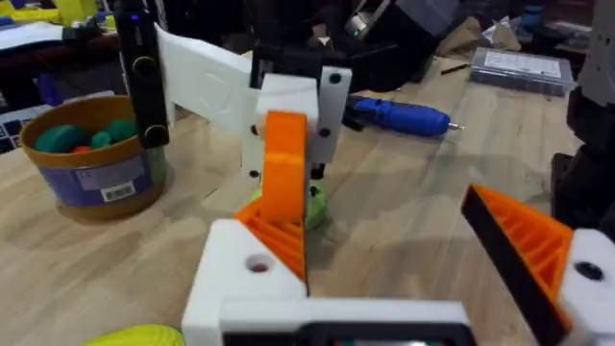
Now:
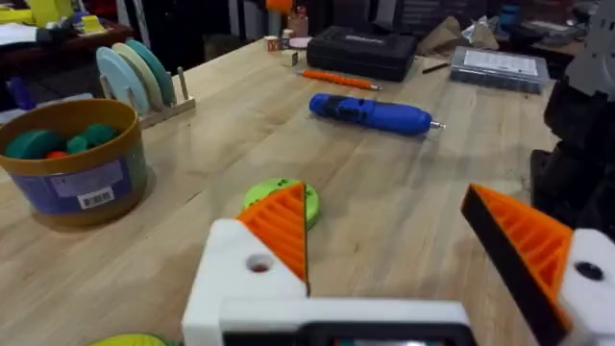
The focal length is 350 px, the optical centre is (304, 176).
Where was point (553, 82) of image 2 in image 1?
[576, 85]
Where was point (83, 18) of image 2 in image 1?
[106, 18]
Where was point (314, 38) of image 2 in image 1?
[332, 40]
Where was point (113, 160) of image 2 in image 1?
[135, 155]
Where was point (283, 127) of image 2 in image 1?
hidden
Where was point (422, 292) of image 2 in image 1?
[436, 294]
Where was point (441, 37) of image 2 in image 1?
[461, 37]
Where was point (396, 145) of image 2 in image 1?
[413, 146]
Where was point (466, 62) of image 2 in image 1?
[487, 64]
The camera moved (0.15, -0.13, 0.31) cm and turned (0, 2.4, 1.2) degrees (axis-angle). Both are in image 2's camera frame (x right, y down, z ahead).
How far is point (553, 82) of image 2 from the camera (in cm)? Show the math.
Match in image 1: (576, 85)
Lens distortion: small
Without the rotation = (576, 85) rotated by (0, -2.4, -1.2) degrees = (551, 82)
Parallax in x = 551 - 553 = -2 px, too small to triangulate
Estimated depth ≈ 81.1 cm
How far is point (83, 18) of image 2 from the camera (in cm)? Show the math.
Match in image 1: (106, 18)
Lens distortion: small
Without the rotation = (106, 18) rotated by (0, -2.4, -1.2) degrees = (83, 18)
Parallax in x = 83 - 83 = 0 px, too small to triangulate
Estimated depth ≈ 142.5 cm
